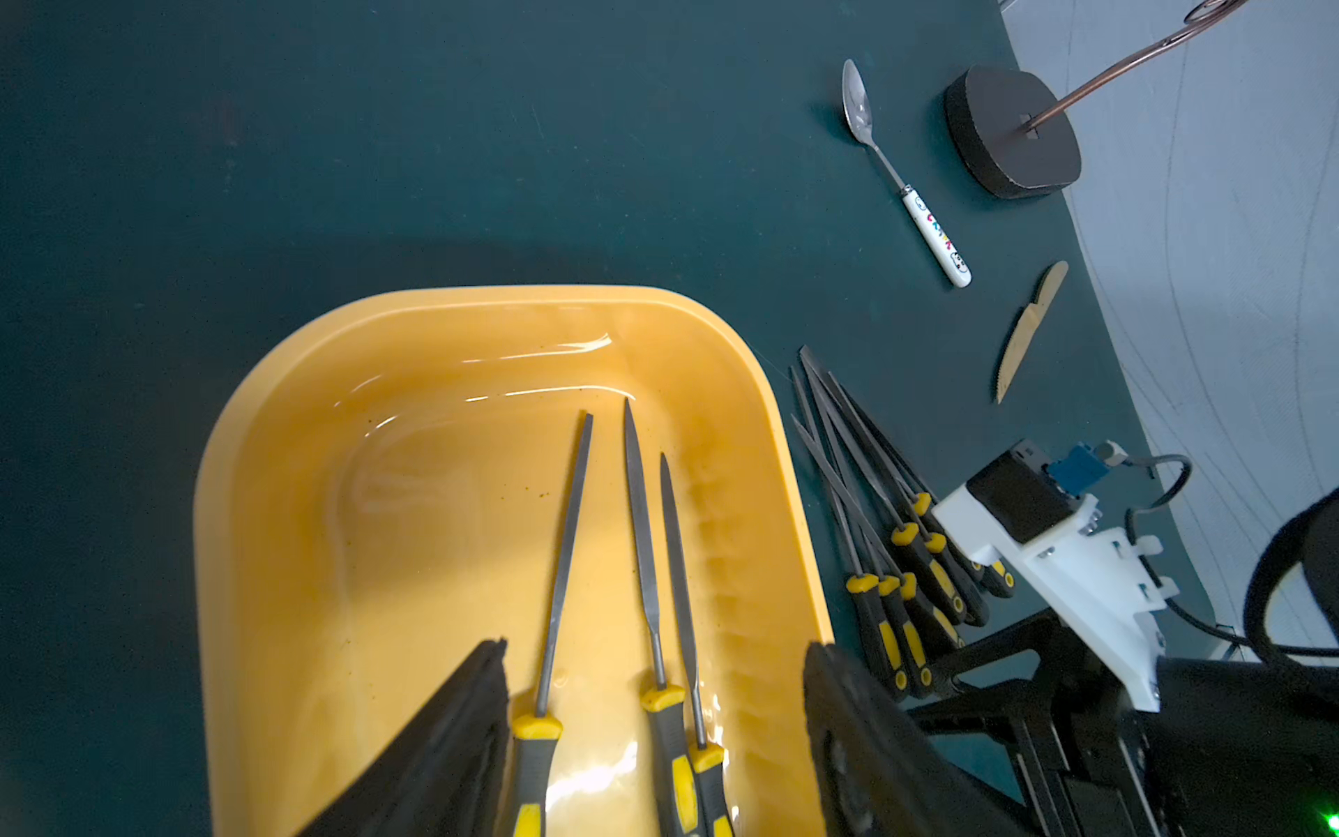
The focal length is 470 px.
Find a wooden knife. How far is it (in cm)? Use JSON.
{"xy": [1034, 312], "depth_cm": 40.7}
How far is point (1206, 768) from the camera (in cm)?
15.9
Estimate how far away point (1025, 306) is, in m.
0.414
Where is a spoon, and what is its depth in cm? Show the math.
Location: (853, 85)
Endpoints: (842, 79), (957, 286)
Size in the image = √((957 − 842)² + (286 − 79)²) = 237 px
Real size ≈ 16.8 cm
Distance from the camera = focal length × real size / size in the image = 470 × 16.8 / 237 = 33.3 cm
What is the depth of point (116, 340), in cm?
14.4
